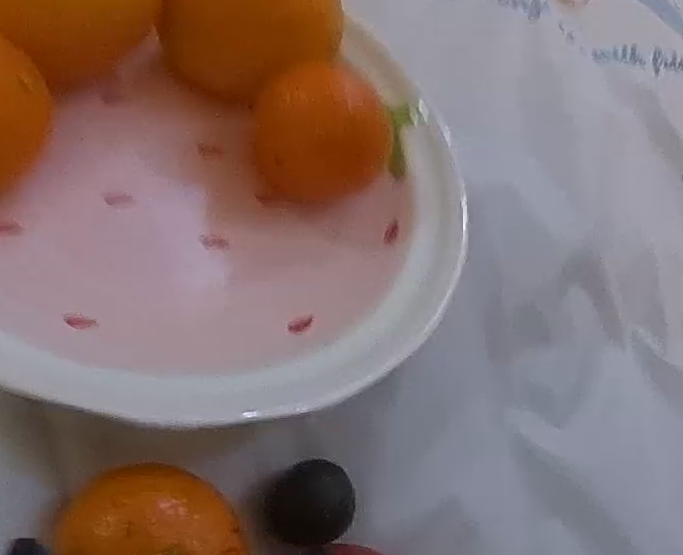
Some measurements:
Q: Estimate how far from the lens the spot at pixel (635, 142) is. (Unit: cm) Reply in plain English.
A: Roughly 31.3 centimeters.
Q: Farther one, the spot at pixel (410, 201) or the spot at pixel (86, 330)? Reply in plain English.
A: The farther one is the spot at pixel (410, 201).
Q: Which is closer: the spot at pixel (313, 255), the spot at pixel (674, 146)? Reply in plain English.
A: I'd say the spot at pixel (313, 255).
